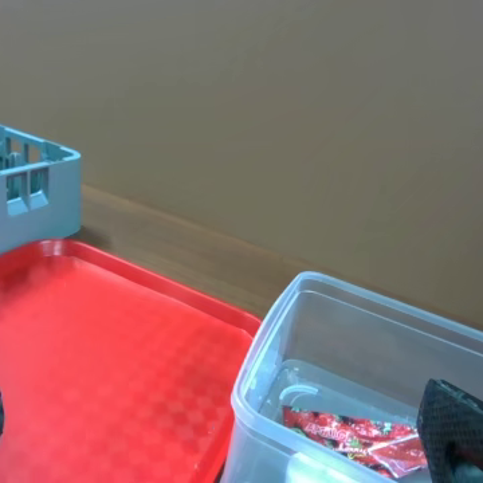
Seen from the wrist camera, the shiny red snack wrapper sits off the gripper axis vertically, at 20.0 centimetres down.
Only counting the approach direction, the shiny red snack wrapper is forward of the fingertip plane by 15.8 centimetres.
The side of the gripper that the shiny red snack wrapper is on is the right.
